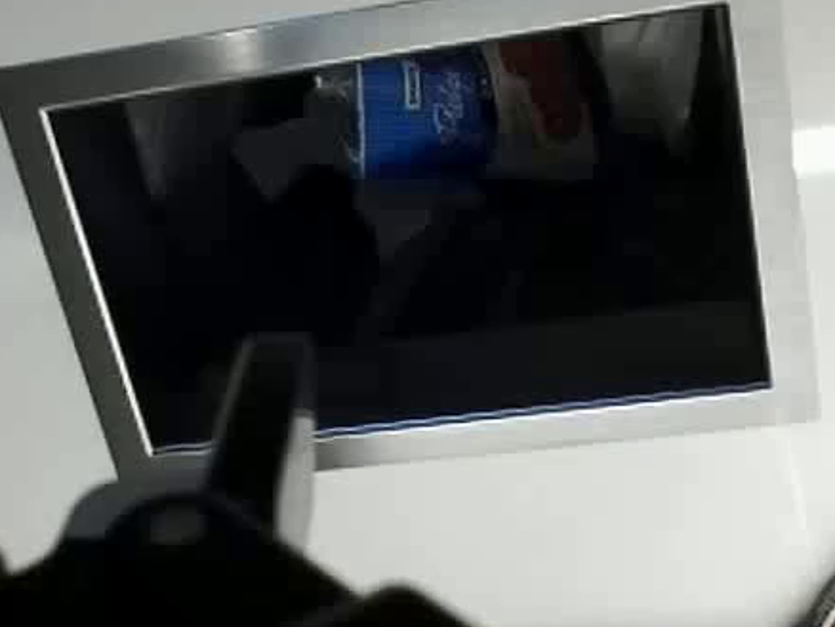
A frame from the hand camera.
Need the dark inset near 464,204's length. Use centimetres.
Around 25 centimetres long.
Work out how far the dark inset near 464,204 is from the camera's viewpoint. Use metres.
The depth is 0.53 metres.
